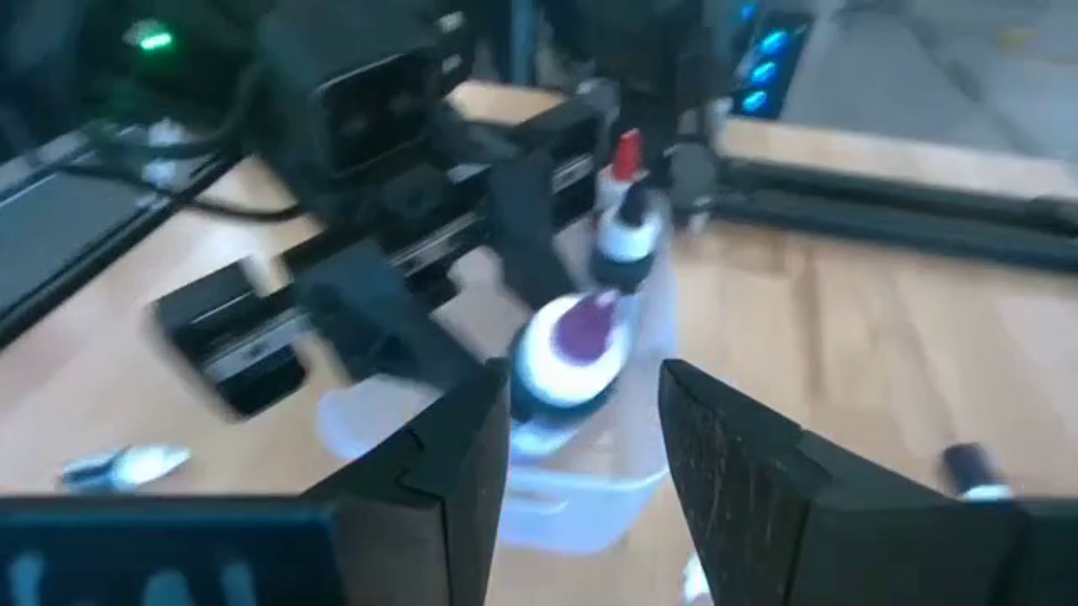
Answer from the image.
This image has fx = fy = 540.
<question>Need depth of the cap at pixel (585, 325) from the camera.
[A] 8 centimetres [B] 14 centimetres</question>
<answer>B</answer>
